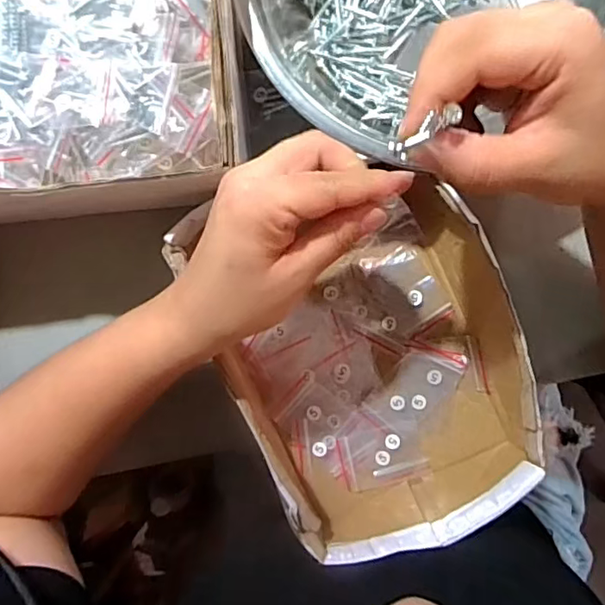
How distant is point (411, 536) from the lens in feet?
1.10

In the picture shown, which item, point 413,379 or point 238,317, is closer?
point 238,317

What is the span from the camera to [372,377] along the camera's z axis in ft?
1.25

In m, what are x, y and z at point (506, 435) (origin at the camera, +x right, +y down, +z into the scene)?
(0.141, 0.092, 0.379)

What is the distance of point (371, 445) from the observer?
38.3cm

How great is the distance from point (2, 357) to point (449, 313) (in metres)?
0.32

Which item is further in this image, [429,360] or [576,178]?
[429,360]

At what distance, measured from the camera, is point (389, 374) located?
38.3cm

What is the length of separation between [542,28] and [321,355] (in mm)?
236

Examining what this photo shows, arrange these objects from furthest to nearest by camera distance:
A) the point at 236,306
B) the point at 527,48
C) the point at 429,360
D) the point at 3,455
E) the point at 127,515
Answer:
the point at 127,515
the point at 429,360
the point at 3,455
the point at 236,306
the point at 527,48

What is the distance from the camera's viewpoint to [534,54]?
0.20 metres

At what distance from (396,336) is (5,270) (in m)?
0.28

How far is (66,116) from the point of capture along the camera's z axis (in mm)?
327

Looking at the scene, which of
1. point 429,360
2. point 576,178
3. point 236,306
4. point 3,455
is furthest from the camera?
point 429,360

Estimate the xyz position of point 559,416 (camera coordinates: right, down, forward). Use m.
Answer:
(0.273, 0.121, 0.582)

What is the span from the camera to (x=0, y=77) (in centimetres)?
33.2

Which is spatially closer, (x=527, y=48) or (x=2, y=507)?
(x=527, y=48)

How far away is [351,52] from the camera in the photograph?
372mm

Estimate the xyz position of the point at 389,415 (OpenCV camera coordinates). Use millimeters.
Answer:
(60, 79, 383)

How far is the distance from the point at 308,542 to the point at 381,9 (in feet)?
1.14

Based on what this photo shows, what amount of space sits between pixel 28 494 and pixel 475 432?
285mm

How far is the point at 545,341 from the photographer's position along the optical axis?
39.4 centimetres

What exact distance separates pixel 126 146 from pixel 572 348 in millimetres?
327
